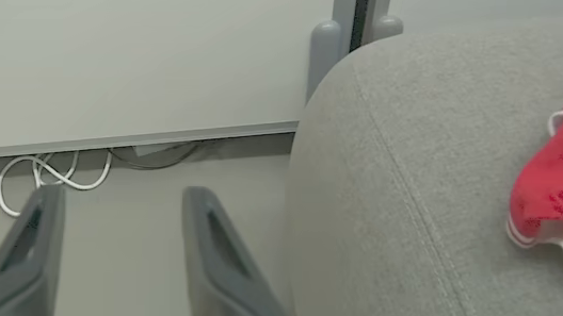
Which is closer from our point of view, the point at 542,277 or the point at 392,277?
the point at 542,277

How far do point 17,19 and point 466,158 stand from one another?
1.905 feet

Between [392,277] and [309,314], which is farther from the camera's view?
[309,314]

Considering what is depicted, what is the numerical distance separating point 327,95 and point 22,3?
0.434m

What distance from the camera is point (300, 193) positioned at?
1.628 ft

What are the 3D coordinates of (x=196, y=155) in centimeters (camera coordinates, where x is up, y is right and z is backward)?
(0.5, -14.4, -89.4)

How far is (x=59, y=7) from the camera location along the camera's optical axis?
25.69 inches

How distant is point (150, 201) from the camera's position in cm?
79.8

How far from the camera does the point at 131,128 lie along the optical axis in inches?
31.29

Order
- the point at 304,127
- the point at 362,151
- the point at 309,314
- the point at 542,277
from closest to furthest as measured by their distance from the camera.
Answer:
the point at 542,277 < the point at 362,151 < the point at 309,314 < the point at 304,127

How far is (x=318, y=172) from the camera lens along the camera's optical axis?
44.3cm

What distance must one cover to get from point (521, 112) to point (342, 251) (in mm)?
138

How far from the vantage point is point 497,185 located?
322 millimetres

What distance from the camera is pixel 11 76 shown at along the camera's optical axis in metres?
0.694

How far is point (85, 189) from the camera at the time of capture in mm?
806

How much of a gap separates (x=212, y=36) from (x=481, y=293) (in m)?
0.543

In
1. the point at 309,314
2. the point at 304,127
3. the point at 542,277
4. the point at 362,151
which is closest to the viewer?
the point at 542,277

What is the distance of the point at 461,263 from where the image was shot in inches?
11.51

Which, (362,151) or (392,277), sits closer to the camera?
(392,277)

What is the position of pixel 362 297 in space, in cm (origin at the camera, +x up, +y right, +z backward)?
(-8.4, 4.6, -33.7)

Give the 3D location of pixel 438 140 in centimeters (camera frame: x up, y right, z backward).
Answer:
(1.1, 9.4, -36.3)

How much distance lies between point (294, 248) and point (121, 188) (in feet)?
1.309

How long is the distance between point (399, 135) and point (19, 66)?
555mm
